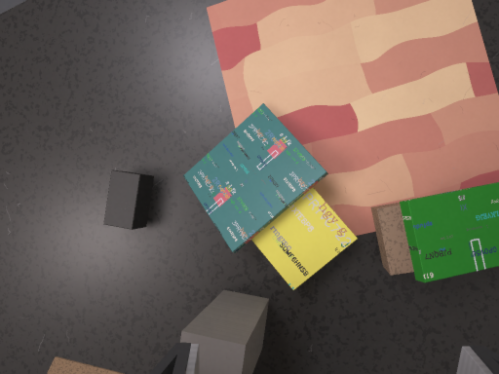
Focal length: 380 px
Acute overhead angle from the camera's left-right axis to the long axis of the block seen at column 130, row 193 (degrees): 81
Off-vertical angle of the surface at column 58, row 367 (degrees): 54
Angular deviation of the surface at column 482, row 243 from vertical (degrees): 73
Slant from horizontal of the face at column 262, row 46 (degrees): 0
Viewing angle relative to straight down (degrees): 11
